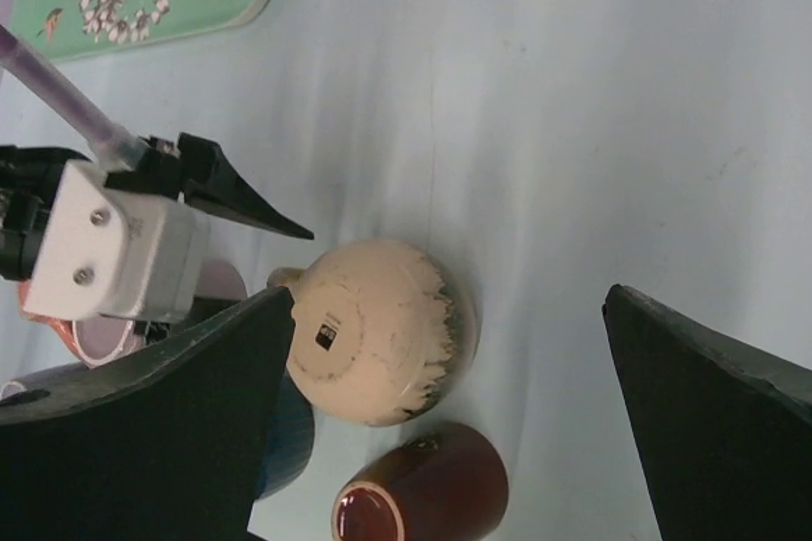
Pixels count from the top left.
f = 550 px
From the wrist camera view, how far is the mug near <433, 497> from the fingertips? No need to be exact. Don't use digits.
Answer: Fifteen centimetres
